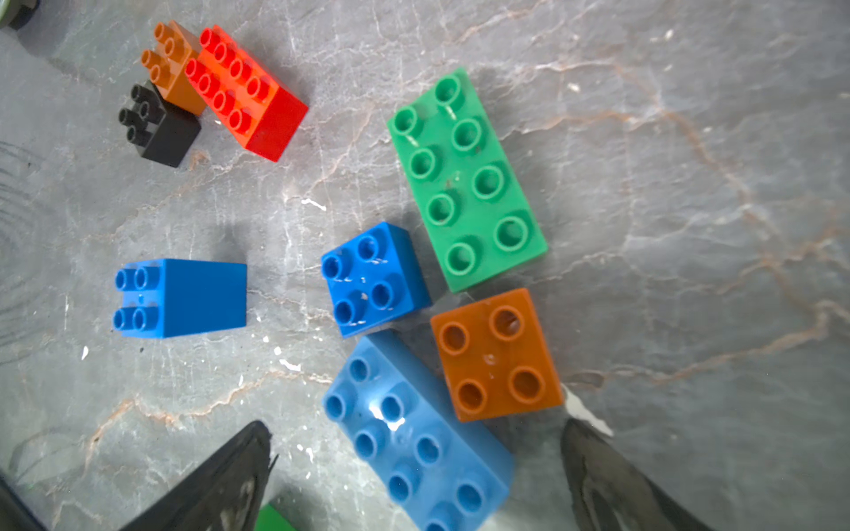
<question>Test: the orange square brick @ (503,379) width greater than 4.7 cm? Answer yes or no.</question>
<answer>no</answer>
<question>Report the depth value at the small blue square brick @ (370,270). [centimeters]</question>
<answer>About 11.0 cm from the camera.</answer>
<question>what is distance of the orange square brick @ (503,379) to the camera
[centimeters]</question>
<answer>8.7 cm, roughly.</answer>
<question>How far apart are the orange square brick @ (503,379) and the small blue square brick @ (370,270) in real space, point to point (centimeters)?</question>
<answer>Just about 5.7 cm.</answer>
